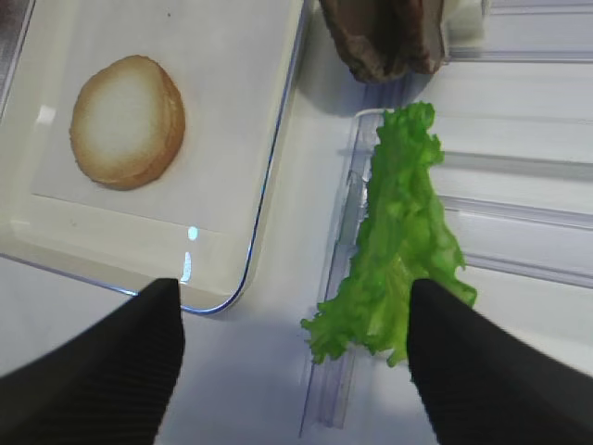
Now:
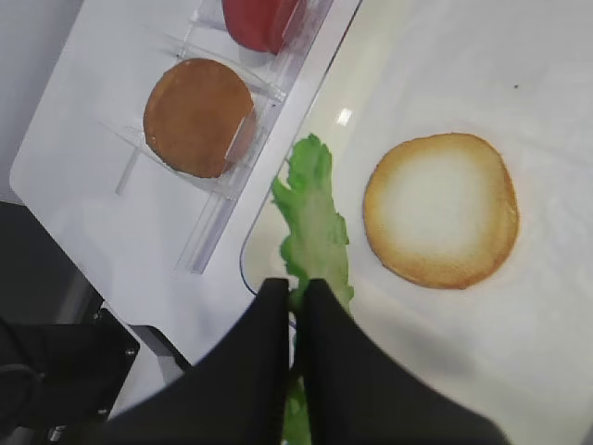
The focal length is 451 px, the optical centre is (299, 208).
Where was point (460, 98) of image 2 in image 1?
[134, 35]
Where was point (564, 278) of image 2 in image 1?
[220, 142]
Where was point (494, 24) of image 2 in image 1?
out of view
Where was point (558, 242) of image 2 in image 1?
[212, 118]
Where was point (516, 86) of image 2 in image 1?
[169, 14]
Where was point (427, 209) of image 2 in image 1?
[115, 122]
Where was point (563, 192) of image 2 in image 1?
[209, 81]
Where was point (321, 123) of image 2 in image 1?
[31, 86]
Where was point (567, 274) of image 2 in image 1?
[221, 139]
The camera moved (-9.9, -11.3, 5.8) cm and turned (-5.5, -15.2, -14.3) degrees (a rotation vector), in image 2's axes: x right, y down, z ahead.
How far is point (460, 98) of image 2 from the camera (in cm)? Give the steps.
In image 1: (134, 35)
Lens distortion: small
Without the rotation = (134, 35) rotated by (5.5, 15.2, 14.3) degrees = (307, -28)
Shift in x = 307 - 460 = -153 px
Pixels from centre = 307 - 299 = 8 px
Depth = (focal length · move right - pixels from centre · move ahead) / shift = (451 · (-9.9) - 8 · 5.8) / (-153) = (-4464.9 - 46.4) / (-153) = -4511.3 / (-153) = 29.5 cm
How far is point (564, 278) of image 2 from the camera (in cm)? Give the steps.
In image 1: (220, 142)
Lens distortion: small
Without the rotation = (220, 142) rotated by (5.5, 15.2, 14.3) degrees = (364, 95)
Shift in x = 364 - 564 = -200 px
Pixels from centre = 364 - 299 = 65 px
Depth = (focal length · move right - pixels from centre · move ahead) / shift = (451 · (-9.9) - 65 · 5.8) / (-200) = (-4464.9 - 377) / (-200) = -4841.9 / (-200) = 24.2 cm
